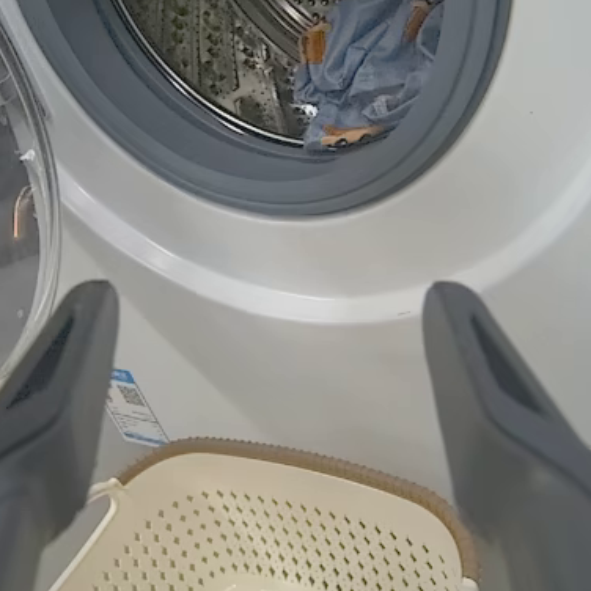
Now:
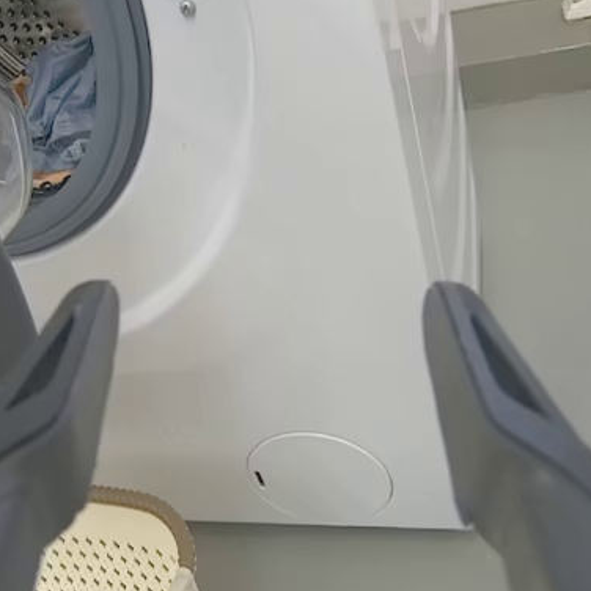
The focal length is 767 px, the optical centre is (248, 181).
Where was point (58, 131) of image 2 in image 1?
[359, 84]
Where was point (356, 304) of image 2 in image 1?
out of view
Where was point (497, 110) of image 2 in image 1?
out of view
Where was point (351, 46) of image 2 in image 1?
out of view
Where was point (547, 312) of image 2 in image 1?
out of view
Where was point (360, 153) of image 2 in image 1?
out of view
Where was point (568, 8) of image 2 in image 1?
out of view
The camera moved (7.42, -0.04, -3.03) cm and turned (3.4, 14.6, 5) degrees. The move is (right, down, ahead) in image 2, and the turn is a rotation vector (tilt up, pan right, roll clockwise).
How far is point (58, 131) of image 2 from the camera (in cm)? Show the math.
In image 1: (359, 84)
Lens distortion: small
Corrected for the turn = (359, 84) rotated by (-3.4, -14.6, -5) degrees = (156, 130)
Shift in x = 156 - 58 = 98 px
Pixels from centre = 156 - 248 = -92 px
Depth = (focal length * move right - pixels from centre * move ahead) / shift = (767 * 7.42 - (-92) * (-3.03)) / 98 = (5691.14 - 278.76) / 98 = 5412.38 / 98 = 55.2 cm
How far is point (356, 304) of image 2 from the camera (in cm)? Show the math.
In image 1: out of view, so can't triangulate
Depth by eye ≈ 43.6 cm
